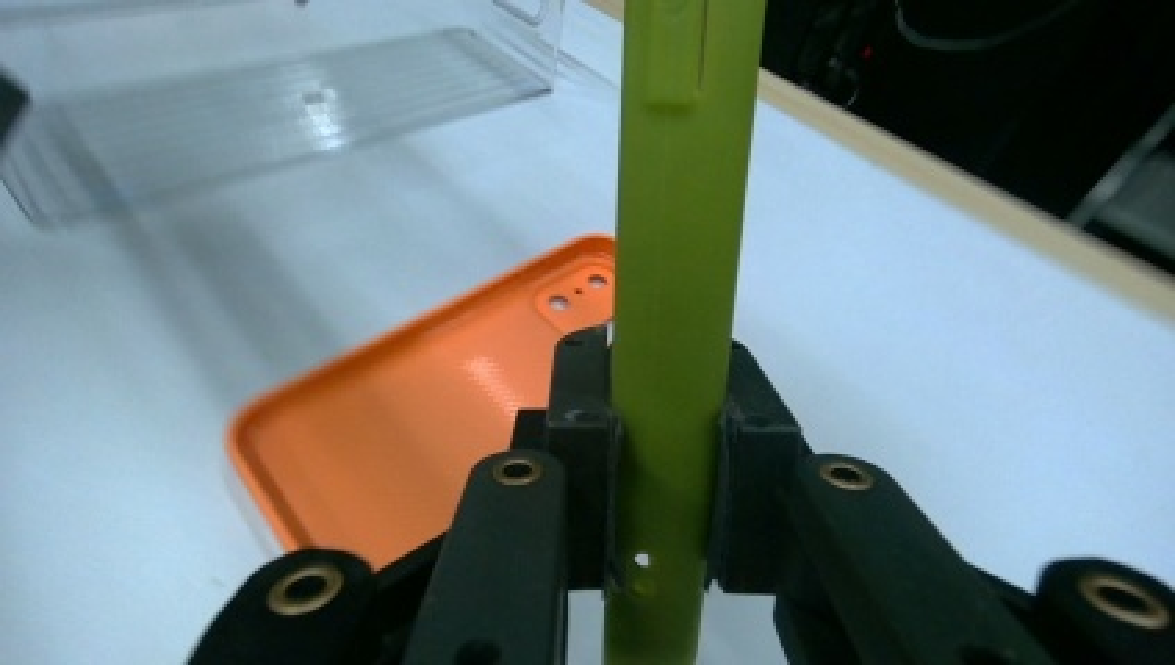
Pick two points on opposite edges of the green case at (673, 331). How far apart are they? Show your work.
Real span ≈ 1.4 cm
Endpoints: (615, 329), (731, 334)
Apparent span = √((731 - 615)² + (334 - 329)²) = 116 px
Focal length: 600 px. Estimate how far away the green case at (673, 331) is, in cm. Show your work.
Depth = focal length · real span / apparent span = 600 · 1.4 / 116 = 7.2 cm
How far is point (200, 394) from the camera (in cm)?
18.4
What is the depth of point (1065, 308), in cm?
27.9
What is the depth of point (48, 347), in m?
0.187
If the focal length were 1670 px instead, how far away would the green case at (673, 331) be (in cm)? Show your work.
Depth = focal length · real span / apparent span = 1670 · 1.4 / 116 = 20.2 cm
